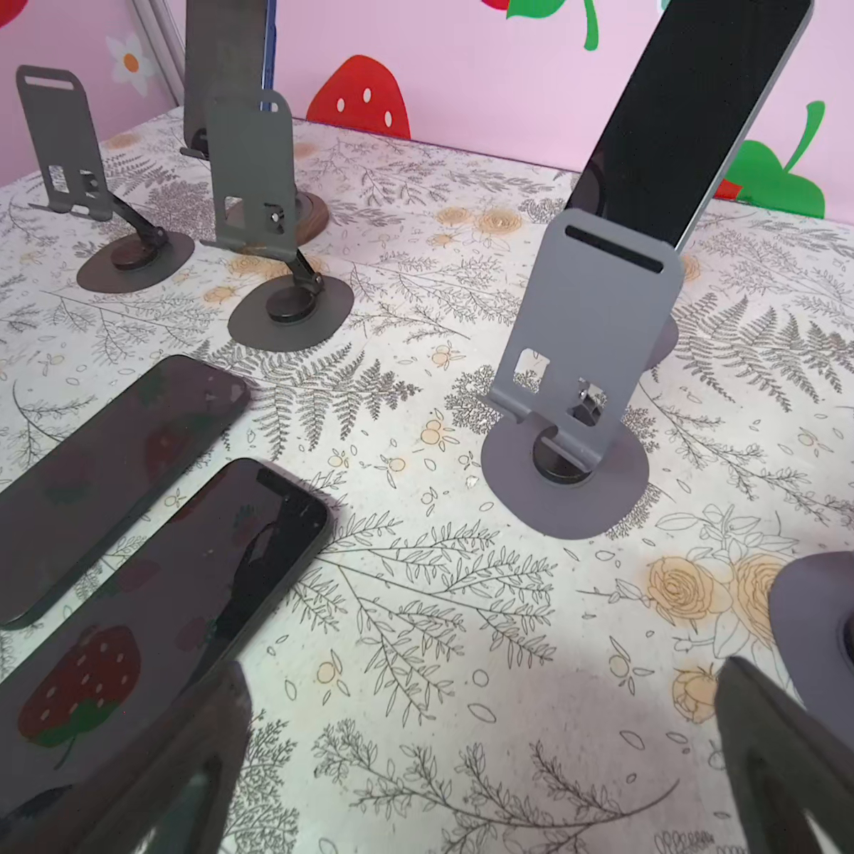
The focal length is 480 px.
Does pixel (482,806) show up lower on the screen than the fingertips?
Yes.
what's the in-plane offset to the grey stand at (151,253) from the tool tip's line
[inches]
Left 10.2 inches / up 0.9 inches.
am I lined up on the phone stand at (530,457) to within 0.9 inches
No.
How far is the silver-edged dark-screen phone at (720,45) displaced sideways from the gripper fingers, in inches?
Right 4.8 inches.
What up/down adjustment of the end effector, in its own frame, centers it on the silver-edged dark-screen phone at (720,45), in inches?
Up 5.3 inches.
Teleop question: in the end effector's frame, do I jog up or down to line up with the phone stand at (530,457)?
Down.
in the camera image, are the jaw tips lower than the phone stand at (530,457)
Yes.
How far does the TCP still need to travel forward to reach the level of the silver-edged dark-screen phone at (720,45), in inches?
~9.0 inches.
